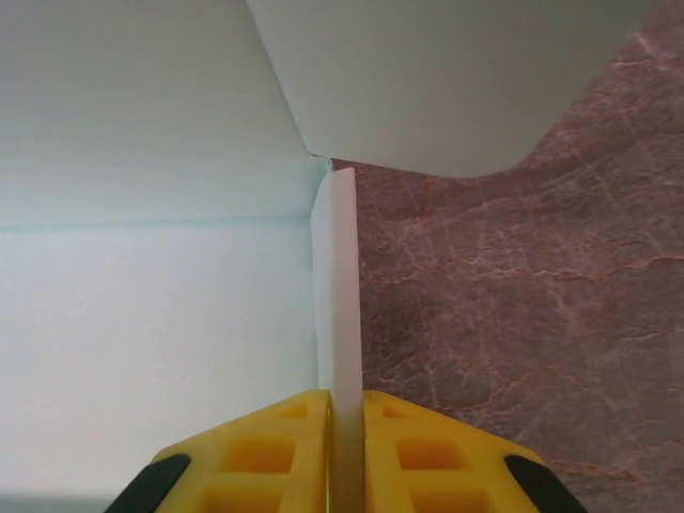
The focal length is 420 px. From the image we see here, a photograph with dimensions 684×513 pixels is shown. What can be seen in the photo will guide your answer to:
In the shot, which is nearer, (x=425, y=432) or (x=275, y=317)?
(x=425, y=432)

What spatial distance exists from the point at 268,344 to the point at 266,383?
0.011 m

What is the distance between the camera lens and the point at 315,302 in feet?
0.395

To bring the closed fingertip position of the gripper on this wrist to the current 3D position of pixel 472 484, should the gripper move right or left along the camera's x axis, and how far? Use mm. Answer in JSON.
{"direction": "right", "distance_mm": 17}

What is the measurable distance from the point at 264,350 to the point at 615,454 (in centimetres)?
10.3

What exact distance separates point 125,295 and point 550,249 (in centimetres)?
13.1

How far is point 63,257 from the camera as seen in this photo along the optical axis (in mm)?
132

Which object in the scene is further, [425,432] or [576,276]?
[576,276]

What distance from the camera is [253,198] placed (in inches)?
4.41

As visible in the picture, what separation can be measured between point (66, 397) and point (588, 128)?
0.181 m

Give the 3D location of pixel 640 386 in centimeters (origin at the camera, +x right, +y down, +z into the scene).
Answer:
(8.3, 3.8, 11.7)

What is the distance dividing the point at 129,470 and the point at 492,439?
0.110 meters

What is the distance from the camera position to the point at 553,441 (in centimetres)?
11.6

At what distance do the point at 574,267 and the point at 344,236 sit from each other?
0.081 meters

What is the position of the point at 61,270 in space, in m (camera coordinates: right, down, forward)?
(-0.091, 0.006, 0.132)

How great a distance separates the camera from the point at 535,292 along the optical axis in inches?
4.84

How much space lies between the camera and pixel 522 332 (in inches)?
4.78

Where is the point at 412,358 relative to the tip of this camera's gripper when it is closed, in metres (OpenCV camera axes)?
(0.019, -0.004, 0.030)

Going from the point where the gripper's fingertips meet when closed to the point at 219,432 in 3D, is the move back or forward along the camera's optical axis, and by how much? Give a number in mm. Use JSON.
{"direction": "back", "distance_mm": 22}

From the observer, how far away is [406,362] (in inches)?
4.84

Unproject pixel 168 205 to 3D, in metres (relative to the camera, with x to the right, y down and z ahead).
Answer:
(-0.050, -0.013, 0.117)

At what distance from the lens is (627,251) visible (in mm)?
123

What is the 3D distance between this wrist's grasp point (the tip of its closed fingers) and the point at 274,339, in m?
0.039

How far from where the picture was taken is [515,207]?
0.127 m
